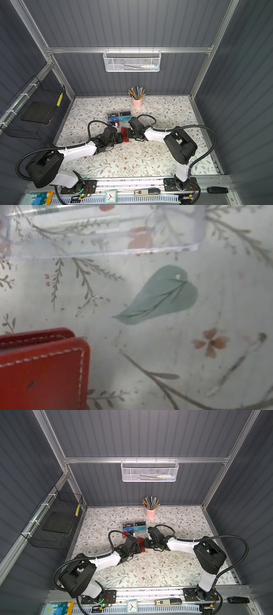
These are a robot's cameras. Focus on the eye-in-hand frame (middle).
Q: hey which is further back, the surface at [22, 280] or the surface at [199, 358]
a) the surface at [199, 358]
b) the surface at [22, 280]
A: b
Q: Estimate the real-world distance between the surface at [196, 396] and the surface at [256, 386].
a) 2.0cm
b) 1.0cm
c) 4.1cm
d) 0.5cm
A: a
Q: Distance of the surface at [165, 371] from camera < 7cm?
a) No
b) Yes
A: a
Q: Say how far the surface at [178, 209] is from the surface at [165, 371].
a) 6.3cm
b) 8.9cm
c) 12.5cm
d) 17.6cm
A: a
